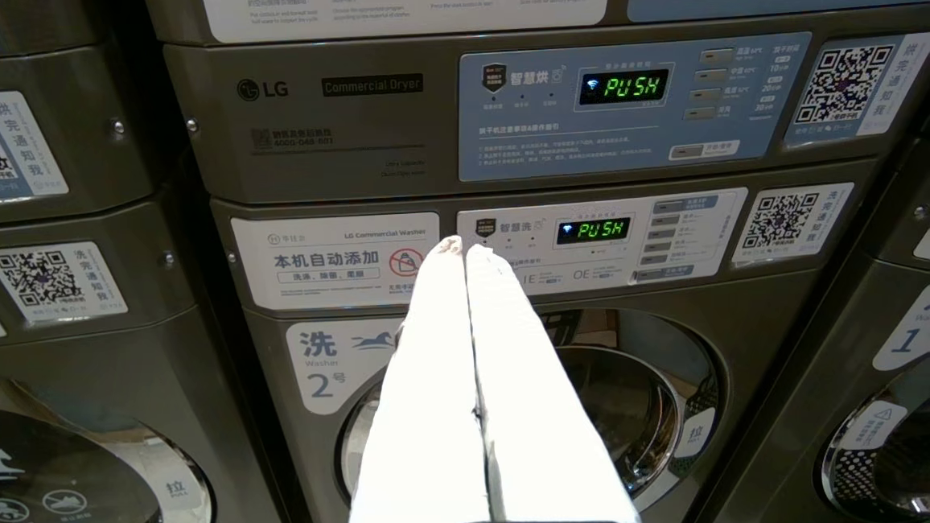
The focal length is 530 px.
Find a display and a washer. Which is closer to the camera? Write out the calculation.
Display: pixel (627, 85), depth ≈ 41.5 cm
Washer: pixel (820, 485), depth ≈ 81.0 cm
Depths: 41.5 < 81.0
Closer: display
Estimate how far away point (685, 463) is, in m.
0.783
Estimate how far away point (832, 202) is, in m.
0.516
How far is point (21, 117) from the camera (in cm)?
39.9
